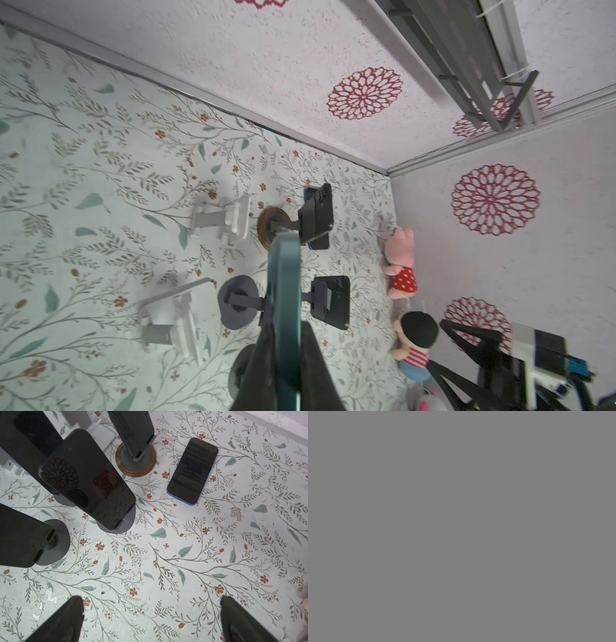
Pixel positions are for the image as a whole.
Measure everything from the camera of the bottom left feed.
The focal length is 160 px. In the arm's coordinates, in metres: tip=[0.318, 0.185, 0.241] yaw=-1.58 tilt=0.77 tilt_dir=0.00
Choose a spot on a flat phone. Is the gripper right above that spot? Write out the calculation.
Flat phone: pixel (193, 470)
Where the gripper would land: (151, 579)
Offset right in the picture ≈ 0.094 m
Offset up in the picture ≈ 0.210 m
Picture right, in the arm's axes = (cos(yaw), sin(yaw)) = (cos(-1.58), sin(-1.58)) = (-0.009, -1.000)
Picture up, in the arm's axes = (-sin(yaw), cos(yaw)) = (1.000, -0.009)
Move = offset right × picture right + offset up × picture up = 0.094 × (-0.009, -1.000) + 0.210 × (1.000, -0.009) = (0.209, -0.096) m
Target = tip + move = (0.318, 0.185) + (0.209, -0.096) = (0.527, 0.089) m
Length of the move = √(0.209² + (-0.096)²) = 0.230 m
Lined up (within 0.02 m)? 0.230 ≥ 0.02, so no
